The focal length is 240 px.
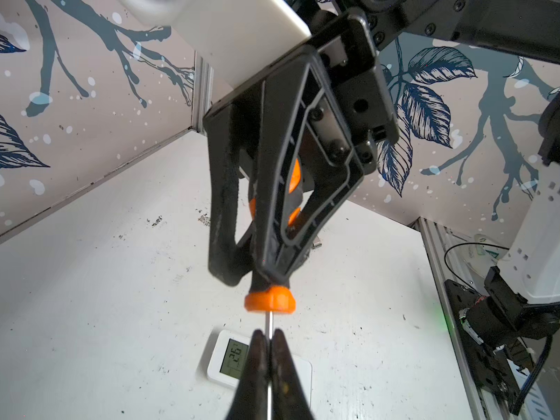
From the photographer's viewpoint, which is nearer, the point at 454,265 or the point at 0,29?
the point at 0,29

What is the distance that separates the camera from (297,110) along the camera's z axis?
0.318 ft

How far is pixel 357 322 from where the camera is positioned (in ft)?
1.331

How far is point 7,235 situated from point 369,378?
0.573 m

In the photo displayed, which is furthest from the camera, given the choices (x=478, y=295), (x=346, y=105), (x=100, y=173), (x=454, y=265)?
(x=454, y=265)

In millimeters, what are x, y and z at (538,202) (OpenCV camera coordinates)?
(336, -10, 329)

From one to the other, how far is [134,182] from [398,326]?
22.14 inches

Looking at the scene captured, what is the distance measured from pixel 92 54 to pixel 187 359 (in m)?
0.480

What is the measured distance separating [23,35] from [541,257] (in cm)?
73.6

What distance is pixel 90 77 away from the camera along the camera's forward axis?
39.0cm

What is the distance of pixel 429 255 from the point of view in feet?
1.987

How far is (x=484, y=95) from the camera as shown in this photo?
525 mm

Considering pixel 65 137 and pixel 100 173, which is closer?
pixel 65 137

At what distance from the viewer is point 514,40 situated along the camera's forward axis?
0.160m

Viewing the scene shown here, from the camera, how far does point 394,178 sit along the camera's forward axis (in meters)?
0.678

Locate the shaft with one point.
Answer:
[270,322]

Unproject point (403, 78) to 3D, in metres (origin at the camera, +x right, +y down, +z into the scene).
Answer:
(0.277, -0.278, 0.545)

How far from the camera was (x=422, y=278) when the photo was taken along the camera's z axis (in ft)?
1.753

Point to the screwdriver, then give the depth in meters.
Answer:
(270, 300), 0.086 meters
